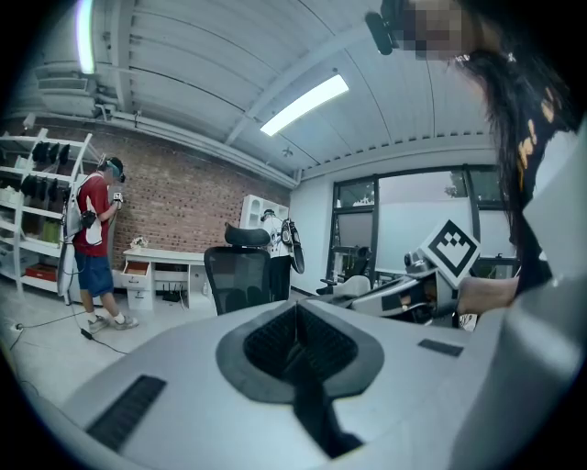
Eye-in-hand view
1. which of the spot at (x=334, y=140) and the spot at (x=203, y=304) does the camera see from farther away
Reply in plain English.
From the camera's viewpoint, the farther of the spot at (x=334, y=140) and the spot at (x=203, y=304) is the spot at (x=334, y=140).
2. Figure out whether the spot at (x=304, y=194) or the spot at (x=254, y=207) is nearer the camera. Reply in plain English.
Between the spot at (x=254, y=207) and the spot at (x=304, y=194), the lens is nearest to the spot at (x=254, y=207).
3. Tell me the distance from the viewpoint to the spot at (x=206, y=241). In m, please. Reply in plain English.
By my estimate, the spot at (x=206, y=241) is 2.15 meters from the camera.
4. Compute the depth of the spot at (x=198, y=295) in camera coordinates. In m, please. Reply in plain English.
From where the picture was taken, the spot at (x=198, y=295) is about 1.80 meters away.
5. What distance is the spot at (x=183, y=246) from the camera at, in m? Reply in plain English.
The depth of the spot at (x=183, y=246) is 1.89 meters.
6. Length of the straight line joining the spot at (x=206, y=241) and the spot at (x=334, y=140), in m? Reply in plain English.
Between the spot at (x=206, y=241) and the spot at (x=334, y=140), the distance is 2.76 meters.
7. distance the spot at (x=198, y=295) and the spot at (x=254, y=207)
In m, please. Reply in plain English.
Between the spot at (x=198, y=295) and the spot at (x=254, y=207), the distance is 1.79 meters.
